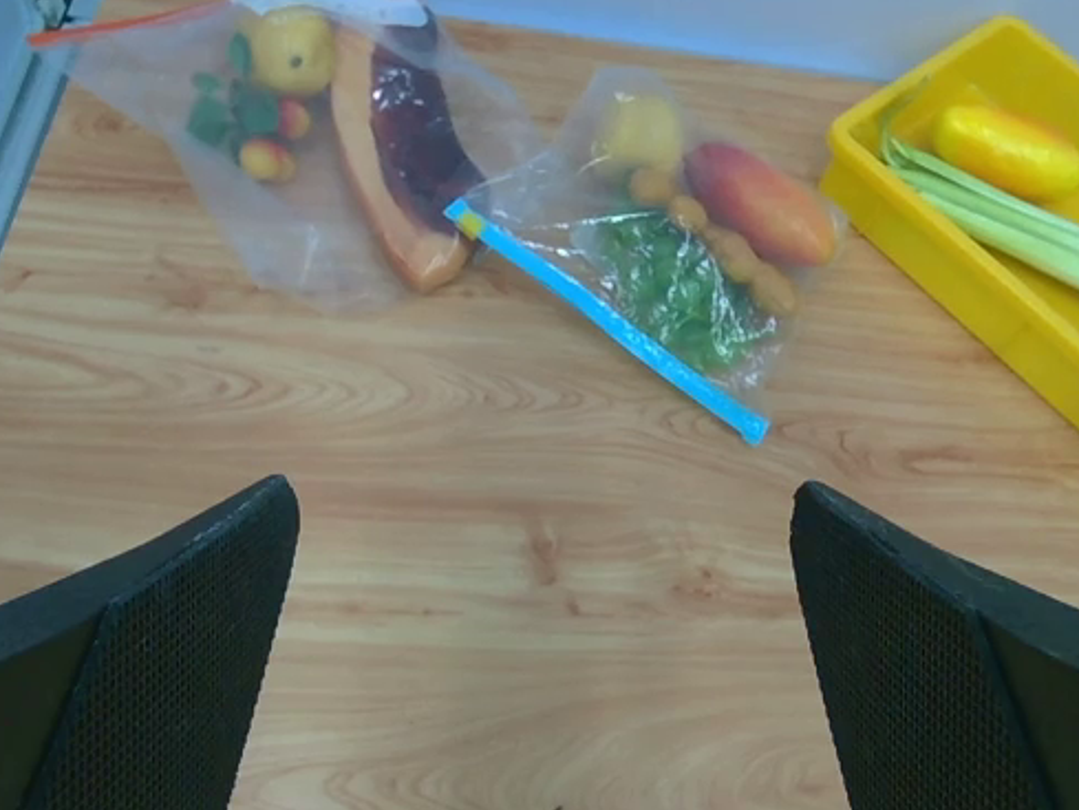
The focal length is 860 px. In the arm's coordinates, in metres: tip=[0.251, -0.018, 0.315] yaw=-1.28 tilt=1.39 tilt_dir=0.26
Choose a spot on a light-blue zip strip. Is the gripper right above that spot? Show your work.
Light-blue zip strip: at (751, 427)
Going straight down, the gripper lands at: (442, 741)
Error right in the picture ~ 0.168 m
Error up in the picture ~ 0.174 m
Picture right, in the arm's axes = (cos(yaw), sin(yaw)) = (cos(-1.28), sin(-1.28)) = (0.287, -0.958)
Picture up, in the arm's axes = (-sin(yaw), cos(yaw)) = (0.958, 0.287)
Move = error right * picture right + error up * picture up = 0.168 * (0.287, -0.958) + 0.174 * (0.958, 0.287) = (0.215, -0.111) m
Goal = tip + move = (0.251, -0.018) + (0.215, -0.111) = (0.466, -0.129) m
Length of the move = sqrt(0.215**2 + (-0.111)**2) = 0.242 m
Lined up (within 0.02 m)? 0.242 >= 0.02, so no
